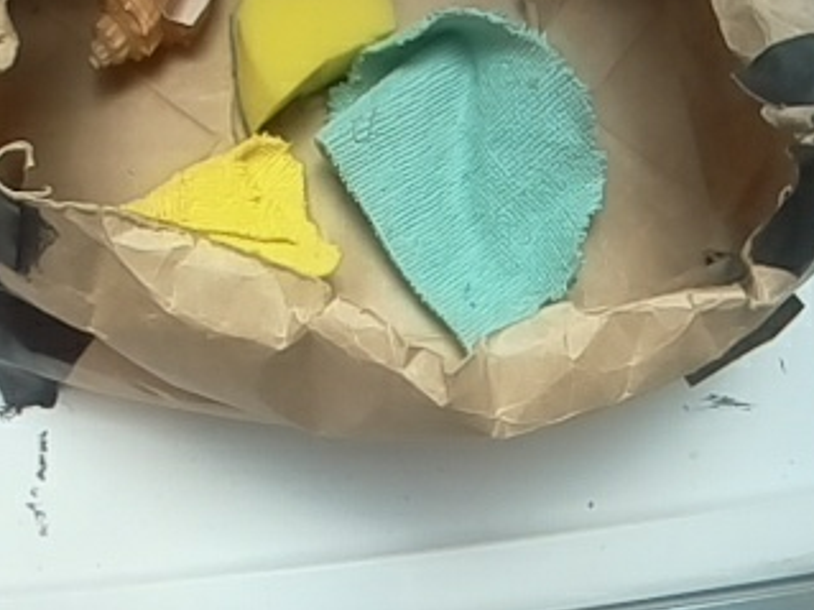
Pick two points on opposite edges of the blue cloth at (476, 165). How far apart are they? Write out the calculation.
Physical size ≈ 8.4 cm
Edges: (373, 230), (588, 96)
Size in pixels = √((588 − 373)² + (230 − 96)²) = 253 px
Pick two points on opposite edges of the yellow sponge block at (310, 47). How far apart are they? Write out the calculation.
Physical size ≈ 4.5 cm
Edges: (236, 50), (366, 46)
Size in pixels = √((366 − 236)² + (50 − 46)²) = 130 px
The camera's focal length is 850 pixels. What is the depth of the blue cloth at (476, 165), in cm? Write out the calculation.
Depth = focal length × physical size ÷ size in pixels = 850 × 8.4 ÷ 253 = 28.2 cm
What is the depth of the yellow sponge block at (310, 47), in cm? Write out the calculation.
Depth = focal length × physical size ÷ size in pixels = 850 × 4.5 ÷ 130 = 29.4 cm
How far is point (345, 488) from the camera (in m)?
0.288
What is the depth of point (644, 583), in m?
0.283
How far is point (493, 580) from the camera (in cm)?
28.4
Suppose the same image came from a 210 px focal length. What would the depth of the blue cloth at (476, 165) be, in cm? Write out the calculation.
Depth = focal length × physical size ÷ size in pixels = 210 × 8.4 ÷ 253 = 7.0 cm
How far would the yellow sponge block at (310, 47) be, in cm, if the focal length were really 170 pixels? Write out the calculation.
Depth = focal length × physical size ÷ size in pixels = 170 × 4.5 ÷ 130 = 5.9 cm
